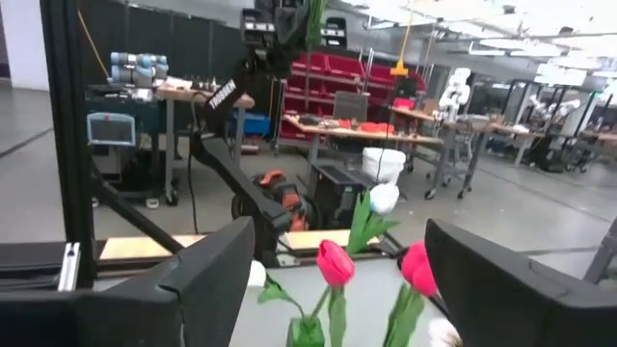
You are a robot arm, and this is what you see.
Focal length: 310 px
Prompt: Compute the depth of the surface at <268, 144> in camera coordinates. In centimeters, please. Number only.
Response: 441.7

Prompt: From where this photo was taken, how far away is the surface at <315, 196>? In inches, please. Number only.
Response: 105.1

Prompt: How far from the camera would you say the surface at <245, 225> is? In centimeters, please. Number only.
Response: 9.6

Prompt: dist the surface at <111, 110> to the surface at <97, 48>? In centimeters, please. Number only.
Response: 189.5

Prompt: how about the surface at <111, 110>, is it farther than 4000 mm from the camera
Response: no

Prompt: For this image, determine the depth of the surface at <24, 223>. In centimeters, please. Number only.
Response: 206.9

